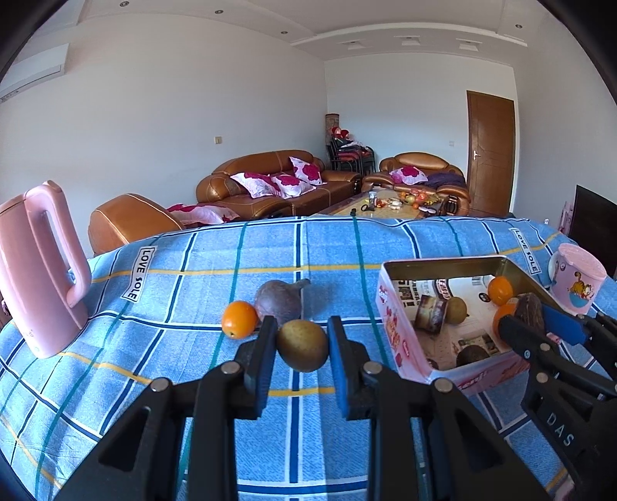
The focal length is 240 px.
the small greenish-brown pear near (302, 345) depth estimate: 10.2 cm
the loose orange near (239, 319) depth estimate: 21.2 cm
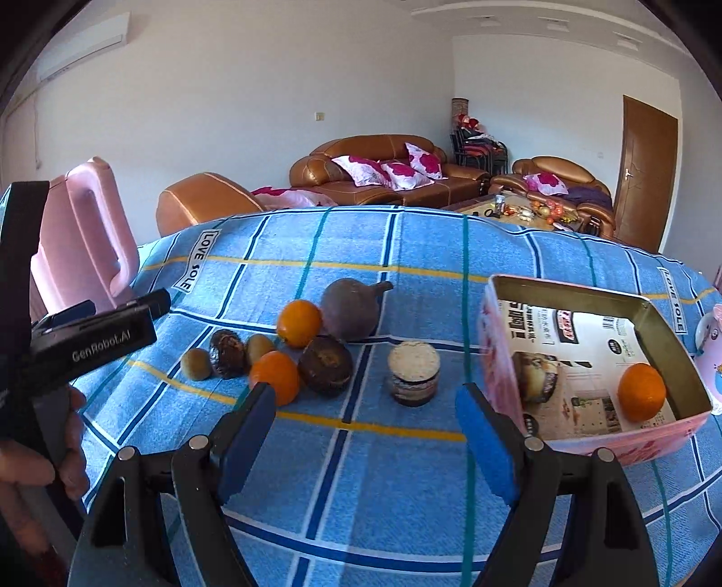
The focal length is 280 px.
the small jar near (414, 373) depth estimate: 15.8 cm
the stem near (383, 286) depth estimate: 20.8 cm
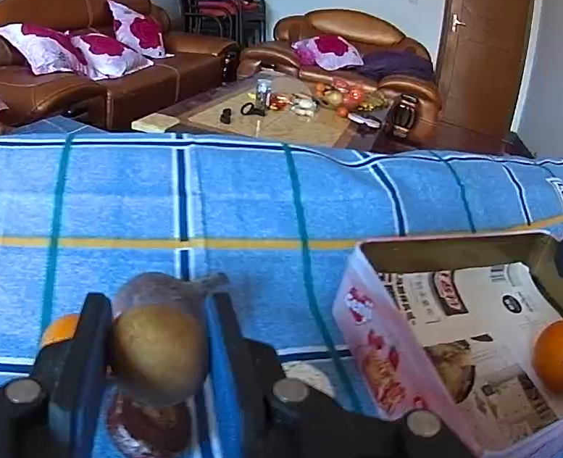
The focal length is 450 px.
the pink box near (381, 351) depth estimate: 21.3 cm
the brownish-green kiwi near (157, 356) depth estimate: 10.1 cm
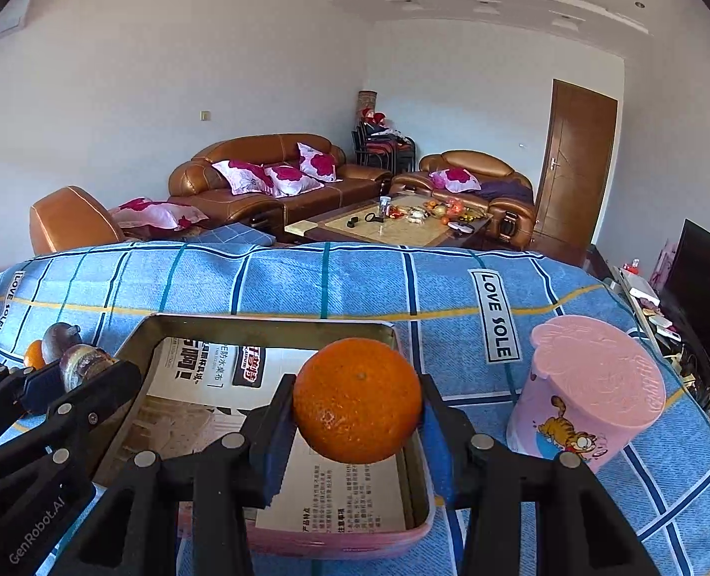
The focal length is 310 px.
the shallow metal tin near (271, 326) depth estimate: 22.2 cm
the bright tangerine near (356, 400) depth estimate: 9.0 cm
